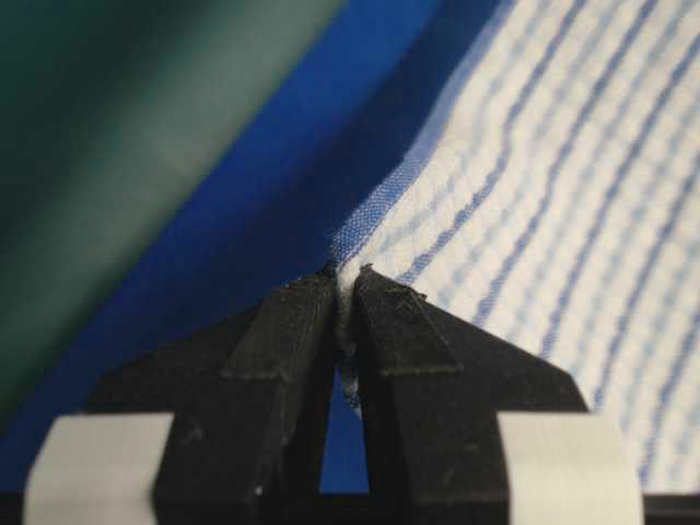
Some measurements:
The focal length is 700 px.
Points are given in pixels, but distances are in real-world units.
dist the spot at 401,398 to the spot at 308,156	8.7in
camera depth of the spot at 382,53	12.7in
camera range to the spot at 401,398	3.6in
